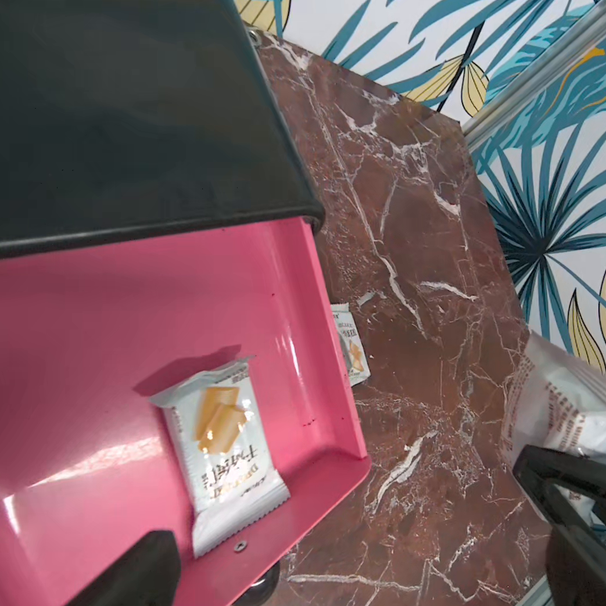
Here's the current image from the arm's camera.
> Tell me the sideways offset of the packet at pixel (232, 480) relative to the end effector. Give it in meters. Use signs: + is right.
-0.065
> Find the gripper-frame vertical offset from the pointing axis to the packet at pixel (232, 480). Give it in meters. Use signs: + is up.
-0.069
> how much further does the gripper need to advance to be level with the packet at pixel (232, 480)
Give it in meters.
0.082
